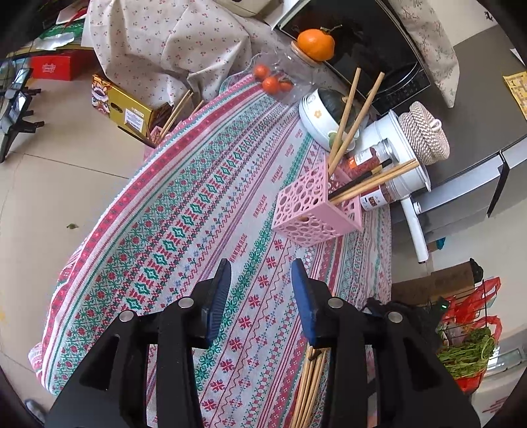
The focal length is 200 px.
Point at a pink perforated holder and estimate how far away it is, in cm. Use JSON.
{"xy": [304, 217], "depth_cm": 24.2}
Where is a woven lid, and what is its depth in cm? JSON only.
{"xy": [421, 128], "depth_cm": 31.2}
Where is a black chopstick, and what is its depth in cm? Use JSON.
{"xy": [387, 162], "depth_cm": 24.6}
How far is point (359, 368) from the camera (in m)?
0.044
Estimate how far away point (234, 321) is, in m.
0.202
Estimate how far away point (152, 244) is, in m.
0.180
